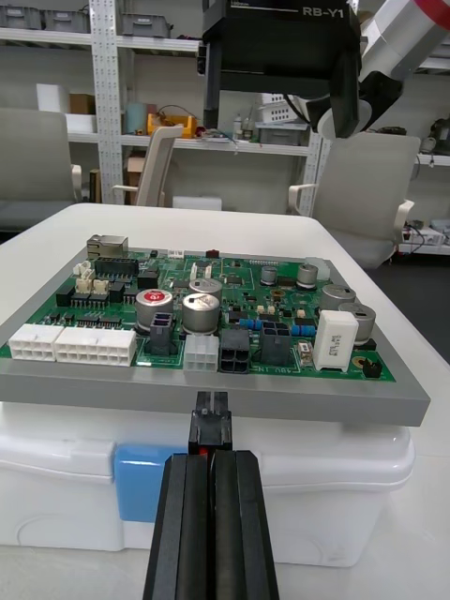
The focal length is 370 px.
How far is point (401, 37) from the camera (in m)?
0.482
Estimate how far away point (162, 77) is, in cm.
282.1
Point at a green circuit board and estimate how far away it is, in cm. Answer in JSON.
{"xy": [247, 294], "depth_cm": 22.4}
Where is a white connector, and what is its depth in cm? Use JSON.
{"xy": [28, 342], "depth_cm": 15.1}
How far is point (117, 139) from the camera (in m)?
2.601
